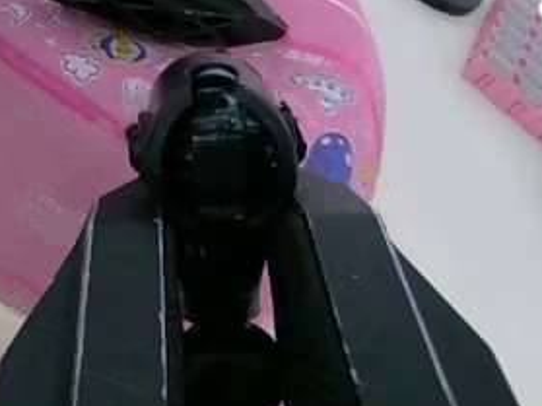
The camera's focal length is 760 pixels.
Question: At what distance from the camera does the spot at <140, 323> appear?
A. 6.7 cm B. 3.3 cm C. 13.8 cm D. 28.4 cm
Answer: A.

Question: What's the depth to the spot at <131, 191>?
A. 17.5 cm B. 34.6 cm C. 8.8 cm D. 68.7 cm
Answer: C.

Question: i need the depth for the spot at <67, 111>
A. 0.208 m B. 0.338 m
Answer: A.

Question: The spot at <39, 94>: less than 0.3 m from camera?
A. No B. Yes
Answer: B.

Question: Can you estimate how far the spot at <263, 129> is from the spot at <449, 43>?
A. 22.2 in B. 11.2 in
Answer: A.

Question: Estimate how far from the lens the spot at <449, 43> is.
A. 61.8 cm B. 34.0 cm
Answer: A.

